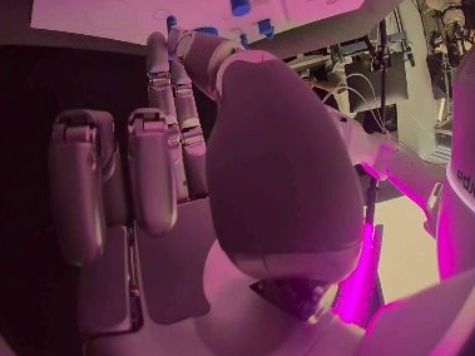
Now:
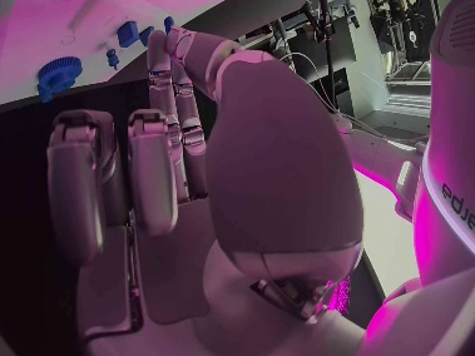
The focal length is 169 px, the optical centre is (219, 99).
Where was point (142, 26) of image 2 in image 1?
[269, 23]
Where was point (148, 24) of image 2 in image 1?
[273, 23]
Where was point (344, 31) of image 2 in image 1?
[399, 67]
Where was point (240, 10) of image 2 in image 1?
[321, 29]
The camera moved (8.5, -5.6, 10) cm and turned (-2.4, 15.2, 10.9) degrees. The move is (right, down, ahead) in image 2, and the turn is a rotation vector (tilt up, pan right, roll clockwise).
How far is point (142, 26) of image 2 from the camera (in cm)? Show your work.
Same point in image 1: (269, 23)
Lens distortion: too large to triangulate
Estimated depth ≈ 19.0 cm
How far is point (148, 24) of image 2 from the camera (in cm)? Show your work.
Same point in image 1: (273, 23)
Lens distortion: too large to triangulate
Estimated depth ≈ 19.3 cm
